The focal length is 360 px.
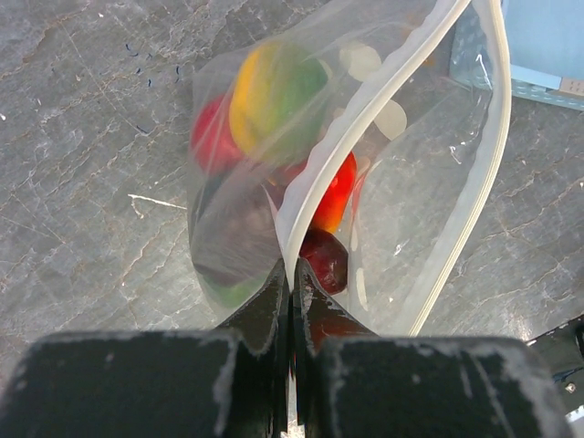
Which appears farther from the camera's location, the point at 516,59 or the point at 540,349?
the point at 540,349

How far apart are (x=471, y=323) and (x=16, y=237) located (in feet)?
1.550

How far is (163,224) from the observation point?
339 millimetres

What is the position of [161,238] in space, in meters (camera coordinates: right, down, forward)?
(-0.131, 0.019, 0.340)

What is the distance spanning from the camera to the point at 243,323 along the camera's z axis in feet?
0.274

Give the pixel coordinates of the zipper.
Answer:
[383,101]

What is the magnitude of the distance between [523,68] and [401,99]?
107 millimetres

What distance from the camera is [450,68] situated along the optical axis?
0.355m

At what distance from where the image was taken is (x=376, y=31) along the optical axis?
0.338 metres

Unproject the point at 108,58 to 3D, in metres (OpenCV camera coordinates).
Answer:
(-0.168, -0.141, 0.312)

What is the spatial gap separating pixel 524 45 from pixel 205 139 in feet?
1.104

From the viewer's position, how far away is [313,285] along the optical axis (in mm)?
111

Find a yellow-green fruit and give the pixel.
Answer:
[275,96]

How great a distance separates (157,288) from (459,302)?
0.322 m

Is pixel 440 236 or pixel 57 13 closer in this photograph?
pixel 57 13

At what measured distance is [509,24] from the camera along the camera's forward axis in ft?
1.169

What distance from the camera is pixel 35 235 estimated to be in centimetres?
32.4

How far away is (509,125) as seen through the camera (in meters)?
0.373
